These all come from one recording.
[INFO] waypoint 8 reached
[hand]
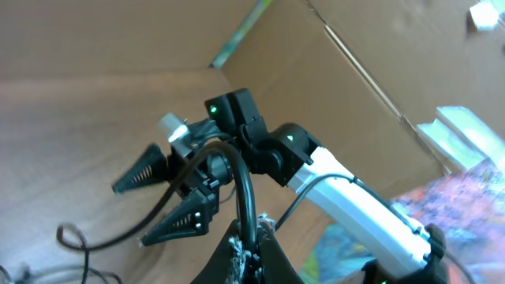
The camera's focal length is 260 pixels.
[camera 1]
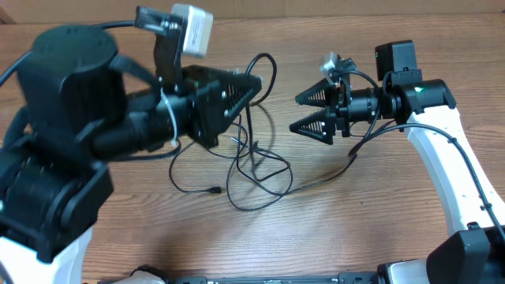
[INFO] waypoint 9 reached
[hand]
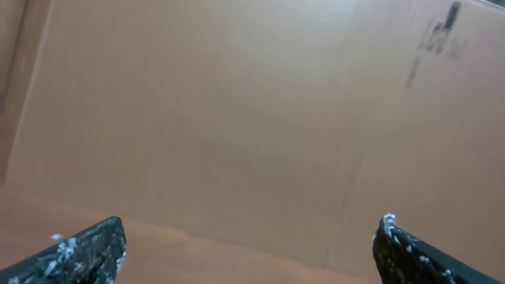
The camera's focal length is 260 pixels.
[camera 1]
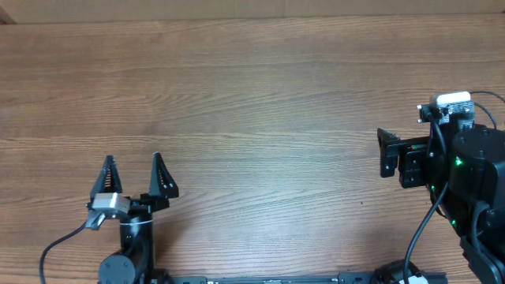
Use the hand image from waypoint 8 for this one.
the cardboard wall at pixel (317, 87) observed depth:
36 inches.
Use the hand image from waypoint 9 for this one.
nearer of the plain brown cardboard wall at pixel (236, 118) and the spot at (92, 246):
The spot at (92, 246).
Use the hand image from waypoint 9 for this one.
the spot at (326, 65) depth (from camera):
25 inches.
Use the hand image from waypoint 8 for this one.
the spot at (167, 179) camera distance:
15 inches.
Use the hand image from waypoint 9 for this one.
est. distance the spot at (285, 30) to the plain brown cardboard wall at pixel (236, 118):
9 inches.
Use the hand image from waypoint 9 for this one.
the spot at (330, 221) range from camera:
26 inches.
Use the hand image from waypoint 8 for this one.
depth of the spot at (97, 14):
23 inches.
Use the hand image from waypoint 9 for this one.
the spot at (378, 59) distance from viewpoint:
25 inches.
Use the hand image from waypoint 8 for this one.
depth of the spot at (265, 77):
40 inches.
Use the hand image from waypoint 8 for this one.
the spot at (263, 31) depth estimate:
39 inches.
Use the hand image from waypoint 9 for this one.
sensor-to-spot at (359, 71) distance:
25 inches.
